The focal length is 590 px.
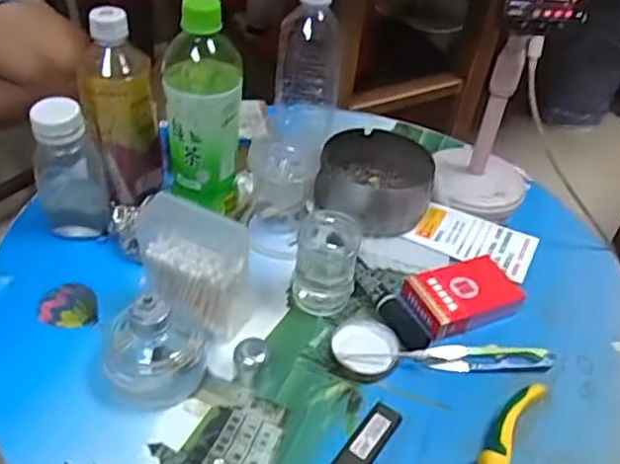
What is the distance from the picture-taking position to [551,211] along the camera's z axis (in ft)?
2.099

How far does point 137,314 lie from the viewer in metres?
0.394

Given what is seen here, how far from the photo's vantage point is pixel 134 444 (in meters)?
0.400

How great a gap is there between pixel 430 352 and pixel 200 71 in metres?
0.310

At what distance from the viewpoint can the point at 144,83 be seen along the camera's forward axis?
0.522m

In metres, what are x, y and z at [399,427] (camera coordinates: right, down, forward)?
(0.065, 0.142, 0.430)

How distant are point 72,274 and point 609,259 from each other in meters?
0.510

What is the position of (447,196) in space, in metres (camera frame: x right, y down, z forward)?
(0.144, -0.037, 0.624)

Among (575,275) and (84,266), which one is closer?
(84,266)

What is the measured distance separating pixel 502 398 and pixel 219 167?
304 millimetres

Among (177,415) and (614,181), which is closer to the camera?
(177,415)

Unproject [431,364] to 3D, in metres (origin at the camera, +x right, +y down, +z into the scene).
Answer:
(0.097, 0.106, 0.472)

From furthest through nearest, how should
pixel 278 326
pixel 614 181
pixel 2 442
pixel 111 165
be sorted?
pixel 614 181
pixel 111 165
pixel 278 326
pixel 2 442

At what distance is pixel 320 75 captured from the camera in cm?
64.2

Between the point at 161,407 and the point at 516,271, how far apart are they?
0.343m

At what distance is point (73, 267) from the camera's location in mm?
518

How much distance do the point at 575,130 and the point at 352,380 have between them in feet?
5.130

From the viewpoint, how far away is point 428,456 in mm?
421

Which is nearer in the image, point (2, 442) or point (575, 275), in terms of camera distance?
point (2, 442)

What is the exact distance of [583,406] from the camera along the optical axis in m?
0.457

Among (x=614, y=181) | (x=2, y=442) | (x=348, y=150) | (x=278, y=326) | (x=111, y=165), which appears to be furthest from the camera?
(x=614, y=181)

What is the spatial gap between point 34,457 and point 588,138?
1.785m

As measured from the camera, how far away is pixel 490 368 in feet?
1.554
